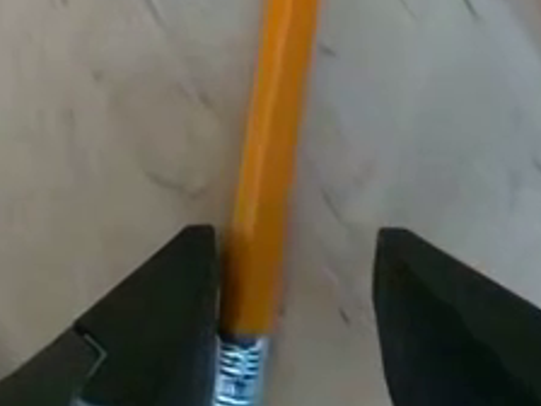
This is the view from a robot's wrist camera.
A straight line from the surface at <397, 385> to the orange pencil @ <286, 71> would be 4.3 cm long.
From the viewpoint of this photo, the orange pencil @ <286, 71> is 10.6 cm away.
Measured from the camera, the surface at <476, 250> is 11.8 cm away.
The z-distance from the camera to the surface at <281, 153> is 10.7 cm.
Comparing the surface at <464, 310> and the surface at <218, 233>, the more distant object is the surface at <218, 233>.
